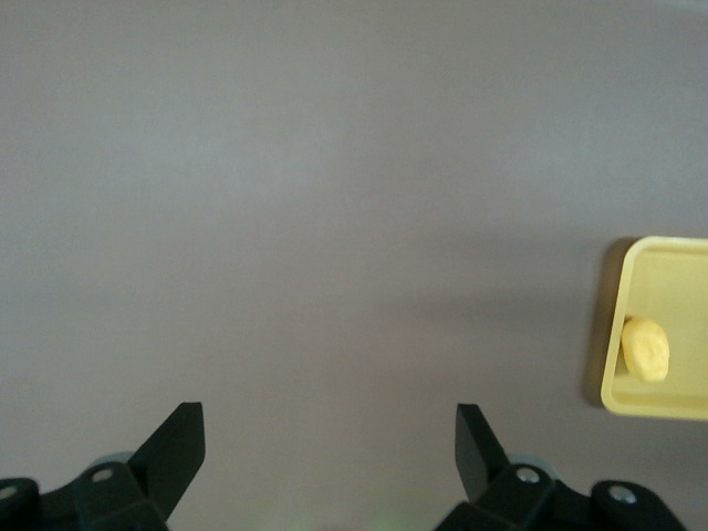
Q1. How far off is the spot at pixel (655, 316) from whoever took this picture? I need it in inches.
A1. 24.4 inches.

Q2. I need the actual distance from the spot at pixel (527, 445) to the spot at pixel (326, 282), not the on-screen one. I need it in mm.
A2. 402 millimetres.

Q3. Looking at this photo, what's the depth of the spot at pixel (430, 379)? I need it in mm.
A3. 654 millimetres.

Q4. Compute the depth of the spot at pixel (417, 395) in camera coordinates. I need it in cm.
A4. 66.0 centimetres.

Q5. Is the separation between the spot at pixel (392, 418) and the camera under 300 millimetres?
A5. No.

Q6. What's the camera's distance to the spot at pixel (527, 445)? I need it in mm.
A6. 665 millimetres.

